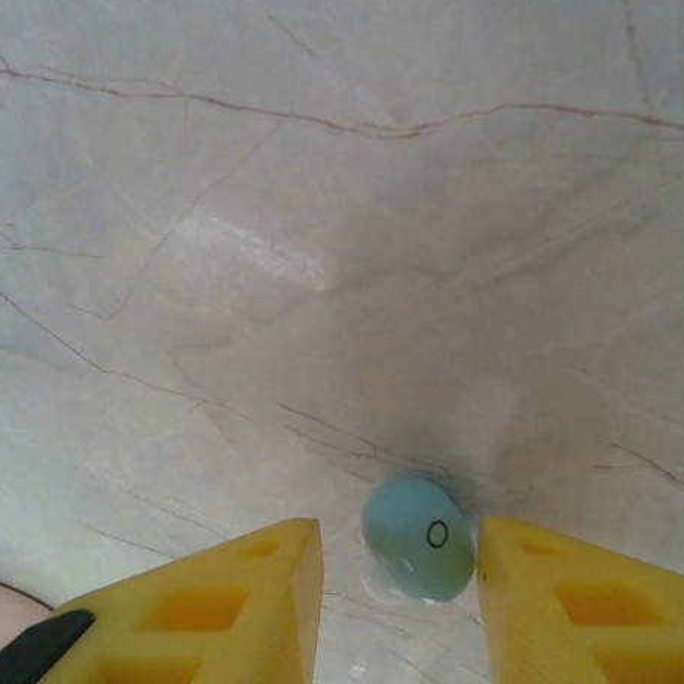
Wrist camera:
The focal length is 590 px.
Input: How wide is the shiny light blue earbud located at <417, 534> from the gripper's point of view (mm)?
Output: 21 mm.
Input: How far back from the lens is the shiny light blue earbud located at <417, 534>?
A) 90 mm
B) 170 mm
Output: A
